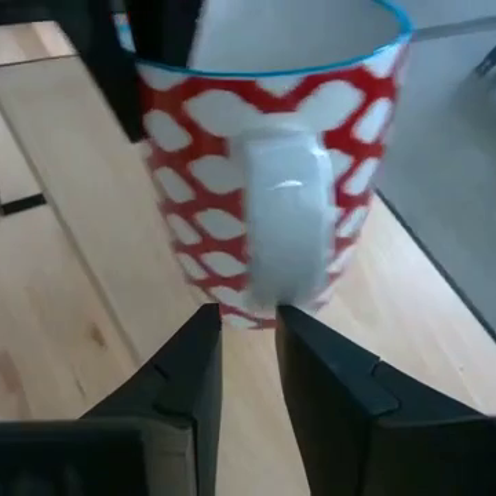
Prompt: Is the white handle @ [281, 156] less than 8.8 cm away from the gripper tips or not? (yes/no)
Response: yes

